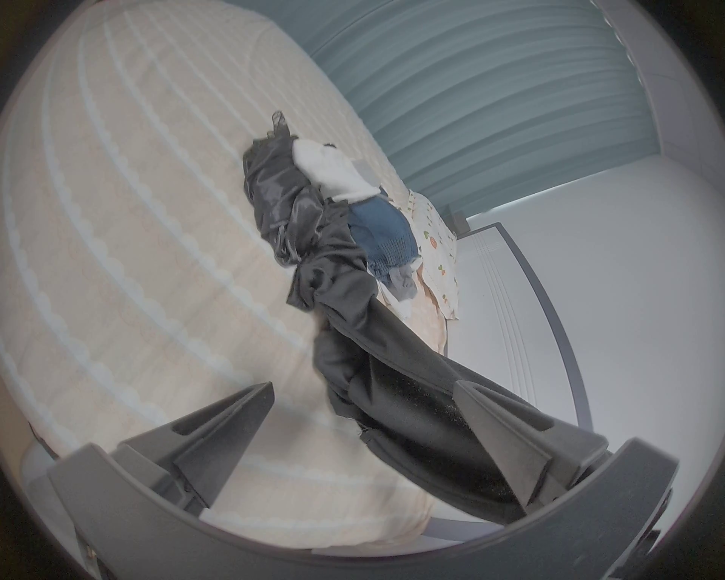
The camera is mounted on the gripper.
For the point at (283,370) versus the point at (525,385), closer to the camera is the point at (283,370).
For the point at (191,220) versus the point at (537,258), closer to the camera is the point at (191,220).
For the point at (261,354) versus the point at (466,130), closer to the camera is the point at (261,354).
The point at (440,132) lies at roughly 1063 mm from the camera.
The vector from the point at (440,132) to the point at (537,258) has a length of 1033 mm.
